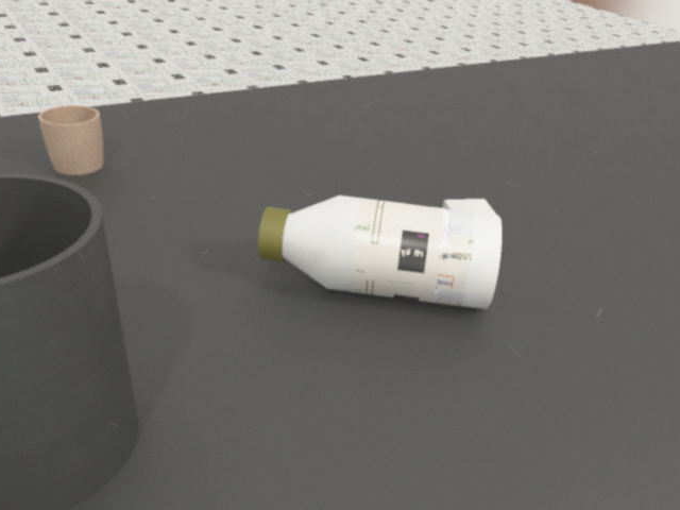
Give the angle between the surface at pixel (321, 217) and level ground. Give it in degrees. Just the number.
37
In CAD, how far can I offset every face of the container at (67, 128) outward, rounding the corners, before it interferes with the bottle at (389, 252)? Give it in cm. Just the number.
17
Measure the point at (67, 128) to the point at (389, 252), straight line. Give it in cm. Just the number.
25
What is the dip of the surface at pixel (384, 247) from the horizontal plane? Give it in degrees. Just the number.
56
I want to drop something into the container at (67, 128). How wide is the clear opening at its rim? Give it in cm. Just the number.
3
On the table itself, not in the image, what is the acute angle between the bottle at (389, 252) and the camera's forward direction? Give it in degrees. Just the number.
84
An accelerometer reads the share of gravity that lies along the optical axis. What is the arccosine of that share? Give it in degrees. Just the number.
57
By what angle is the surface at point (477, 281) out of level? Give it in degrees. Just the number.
82
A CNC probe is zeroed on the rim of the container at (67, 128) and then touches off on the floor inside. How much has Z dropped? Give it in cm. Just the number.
3
